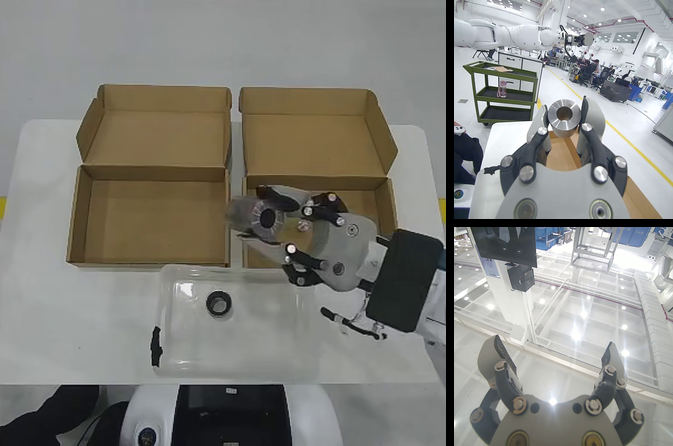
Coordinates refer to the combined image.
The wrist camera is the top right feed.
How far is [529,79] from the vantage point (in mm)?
1084

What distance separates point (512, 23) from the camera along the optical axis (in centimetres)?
547.2

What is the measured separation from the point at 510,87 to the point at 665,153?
3105 mm

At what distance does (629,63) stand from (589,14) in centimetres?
410.6

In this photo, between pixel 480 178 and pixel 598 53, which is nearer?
pixel 480 178

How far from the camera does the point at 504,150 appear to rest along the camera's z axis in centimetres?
52.2

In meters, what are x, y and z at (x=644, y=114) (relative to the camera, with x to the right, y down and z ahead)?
(2.639, 0.181, 3.035)

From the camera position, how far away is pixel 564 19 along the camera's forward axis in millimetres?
3716

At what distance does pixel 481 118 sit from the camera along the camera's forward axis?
126.1 cm

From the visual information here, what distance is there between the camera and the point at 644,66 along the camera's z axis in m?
4.497

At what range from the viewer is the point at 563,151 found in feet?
1.913

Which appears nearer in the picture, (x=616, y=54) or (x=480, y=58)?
(x=480, y=58)

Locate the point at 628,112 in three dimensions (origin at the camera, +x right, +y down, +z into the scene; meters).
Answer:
(1.950, 0.102, 2.865)

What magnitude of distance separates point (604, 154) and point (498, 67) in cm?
144.9

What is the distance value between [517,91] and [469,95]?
3.587ft

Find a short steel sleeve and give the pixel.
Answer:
(564, 118)

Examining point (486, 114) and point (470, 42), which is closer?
point (470, 42)

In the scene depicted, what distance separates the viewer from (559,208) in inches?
1.80
